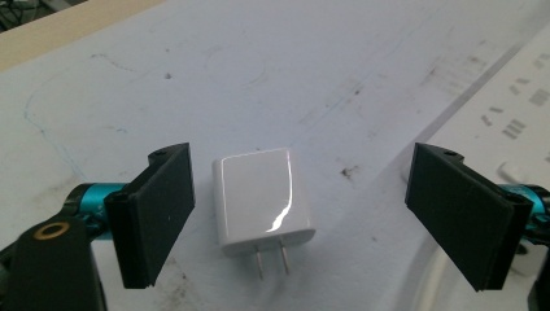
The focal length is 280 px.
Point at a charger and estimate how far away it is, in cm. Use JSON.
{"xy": [262, 205], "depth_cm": 13.4}
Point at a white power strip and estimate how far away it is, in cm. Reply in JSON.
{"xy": [496, 131], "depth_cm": 16.8}
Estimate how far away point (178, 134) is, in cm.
19.3
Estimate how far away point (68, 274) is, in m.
0.051
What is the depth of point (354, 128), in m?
0.203
